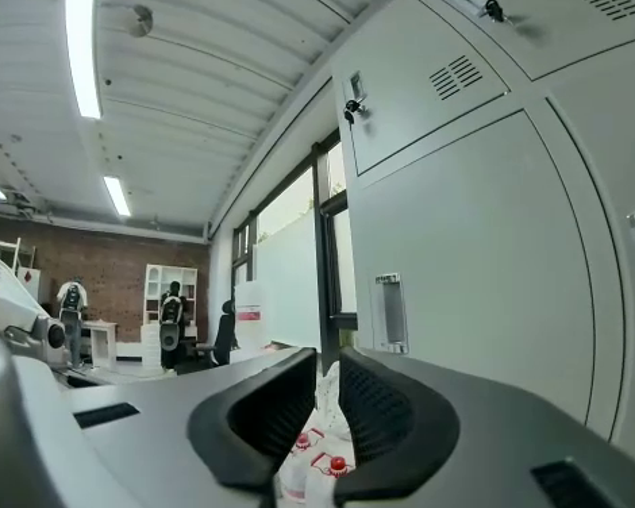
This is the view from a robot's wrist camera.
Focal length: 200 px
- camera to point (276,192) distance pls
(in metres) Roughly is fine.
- about 2.51 m
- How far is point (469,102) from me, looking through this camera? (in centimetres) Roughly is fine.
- about 18 cm
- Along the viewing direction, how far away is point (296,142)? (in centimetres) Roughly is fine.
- about 176 cm
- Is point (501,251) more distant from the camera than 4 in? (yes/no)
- yes
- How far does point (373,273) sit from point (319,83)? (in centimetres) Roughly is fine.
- about 161 cm
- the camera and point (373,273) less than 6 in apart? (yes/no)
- no
